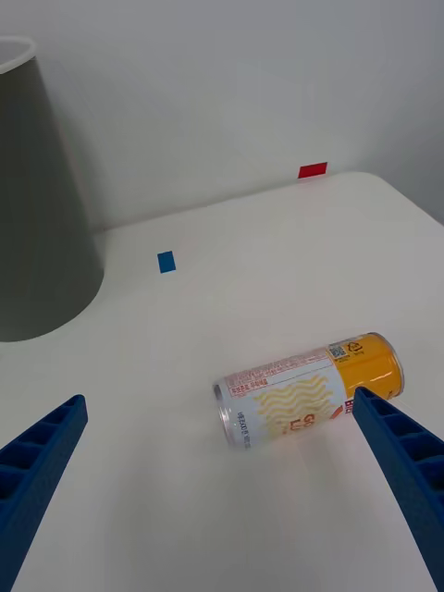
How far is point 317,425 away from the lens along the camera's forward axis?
0.280 meters

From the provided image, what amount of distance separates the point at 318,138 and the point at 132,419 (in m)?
0.436

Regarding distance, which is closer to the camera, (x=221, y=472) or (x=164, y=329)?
(x=221, y=472)

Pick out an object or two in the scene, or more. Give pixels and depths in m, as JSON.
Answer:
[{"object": "can", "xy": [310, 391], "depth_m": 0.250}]

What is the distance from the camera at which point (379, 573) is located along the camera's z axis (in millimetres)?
213

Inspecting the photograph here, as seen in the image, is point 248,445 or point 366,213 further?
point 366,213

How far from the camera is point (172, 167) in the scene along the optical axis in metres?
0.477

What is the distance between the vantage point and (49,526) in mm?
249

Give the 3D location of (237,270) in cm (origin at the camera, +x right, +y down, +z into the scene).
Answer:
(2.2, -3.2, 41.5)

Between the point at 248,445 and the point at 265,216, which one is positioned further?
the point at 265,216

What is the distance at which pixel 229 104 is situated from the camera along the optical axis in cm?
44.0

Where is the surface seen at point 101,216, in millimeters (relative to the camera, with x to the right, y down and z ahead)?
(-161, -113, 499)

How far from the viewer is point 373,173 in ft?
1.869

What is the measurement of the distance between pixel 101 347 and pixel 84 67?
292mm

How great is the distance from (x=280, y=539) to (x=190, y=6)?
1.561 feet

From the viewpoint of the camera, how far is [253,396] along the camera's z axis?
248 millimetres

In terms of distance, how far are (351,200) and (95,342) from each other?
1.229 ft

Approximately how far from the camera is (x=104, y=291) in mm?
413
